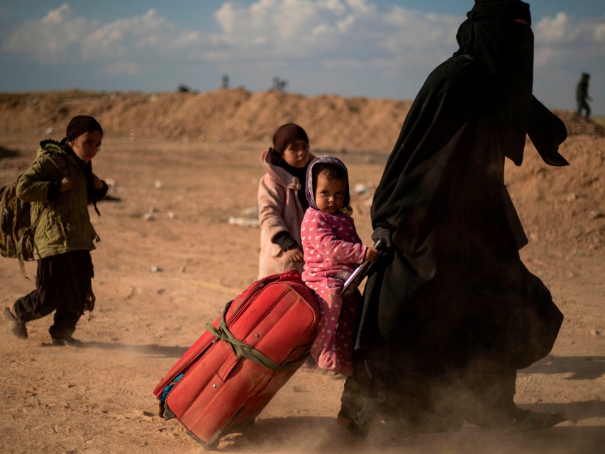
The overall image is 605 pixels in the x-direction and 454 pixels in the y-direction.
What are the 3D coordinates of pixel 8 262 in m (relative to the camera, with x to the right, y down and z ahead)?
(-3.45, 0.42, 6.87)

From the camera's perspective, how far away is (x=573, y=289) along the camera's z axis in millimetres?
6407

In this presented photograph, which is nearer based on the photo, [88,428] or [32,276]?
[88,428]

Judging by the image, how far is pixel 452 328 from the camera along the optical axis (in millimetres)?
2938

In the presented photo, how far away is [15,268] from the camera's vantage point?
22.1 feet

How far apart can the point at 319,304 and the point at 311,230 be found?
38 centimetres

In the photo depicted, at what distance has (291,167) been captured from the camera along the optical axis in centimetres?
438

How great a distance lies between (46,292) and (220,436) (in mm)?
2166

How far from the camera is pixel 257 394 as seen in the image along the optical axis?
307 centimetres

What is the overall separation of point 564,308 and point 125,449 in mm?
4426

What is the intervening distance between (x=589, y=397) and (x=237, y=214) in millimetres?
7554

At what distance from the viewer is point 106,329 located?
5.28 metres

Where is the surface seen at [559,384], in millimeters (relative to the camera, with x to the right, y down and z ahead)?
(1796, 1096, 4163)

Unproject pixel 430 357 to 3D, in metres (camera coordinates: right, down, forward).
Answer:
(0.64, 0.65, 2.96)

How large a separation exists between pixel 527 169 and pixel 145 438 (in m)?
8.14

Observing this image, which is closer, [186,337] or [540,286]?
[540,286]

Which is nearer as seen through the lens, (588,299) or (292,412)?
(292,412)

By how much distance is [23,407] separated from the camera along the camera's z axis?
354 centimetres

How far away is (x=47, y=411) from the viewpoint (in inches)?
139

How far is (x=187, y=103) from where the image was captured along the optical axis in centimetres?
2987

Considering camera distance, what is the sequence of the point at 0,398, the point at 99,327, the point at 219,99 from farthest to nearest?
the point at 219,99, the point at 99,327, the point at 0,398

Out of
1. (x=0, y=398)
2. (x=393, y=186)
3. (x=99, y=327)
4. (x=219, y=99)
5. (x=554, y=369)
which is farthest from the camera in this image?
(x=219, y=99)

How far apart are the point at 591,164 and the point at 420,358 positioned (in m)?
7.54
